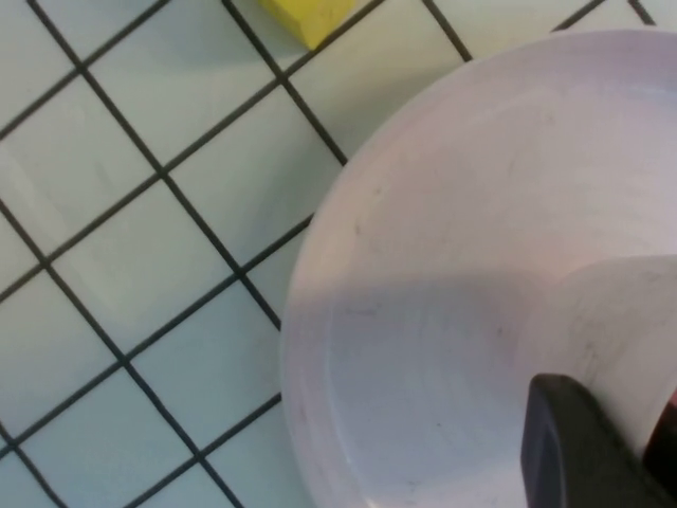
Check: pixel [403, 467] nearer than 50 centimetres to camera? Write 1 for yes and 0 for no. 1
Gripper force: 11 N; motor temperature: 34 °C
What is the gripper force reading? 11 N
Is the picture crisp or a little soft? A little soft and blurry.
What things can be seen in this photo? There is a pale round dish with a pale rounded object over it, part of a yellow object, a white surface with a dark grid, and a dark gripper part at the edge.
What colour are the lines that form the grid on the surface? The grid lines are black.
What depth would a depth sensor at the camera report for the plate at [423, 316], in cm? 21.5 centimetres
